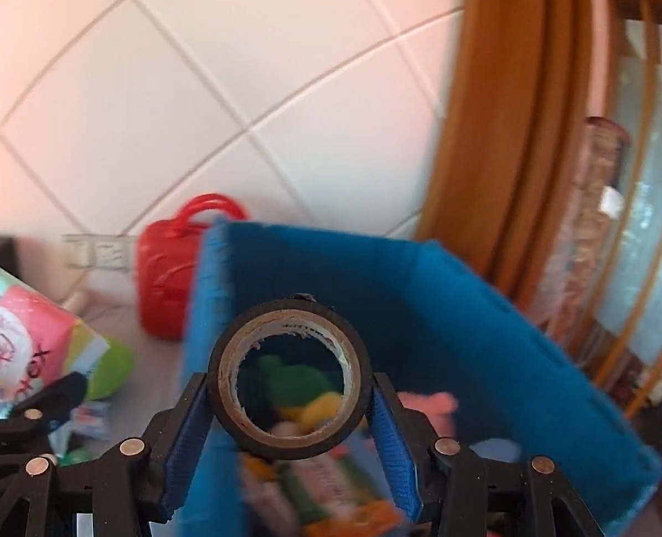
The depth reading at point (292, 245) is 0.545 metres.
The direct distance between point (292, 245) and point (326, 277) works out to 0.083 metres.
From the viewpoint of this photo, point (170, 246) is 0.546 metres away.
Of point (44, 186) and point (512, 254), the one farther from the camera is point (512, 254).
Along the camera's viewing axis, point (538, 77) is 0.620 metres out.
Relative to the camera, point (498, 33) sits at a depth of 0.576 metres.
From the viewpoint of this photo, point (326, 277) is 0.580 metres away.
